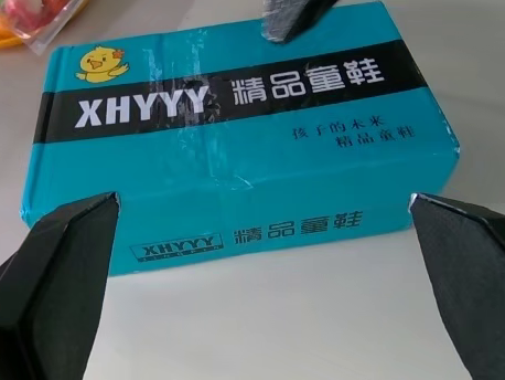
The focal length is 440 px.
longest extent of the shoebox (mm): 199
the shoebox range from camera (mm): 205
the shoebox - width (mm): 132
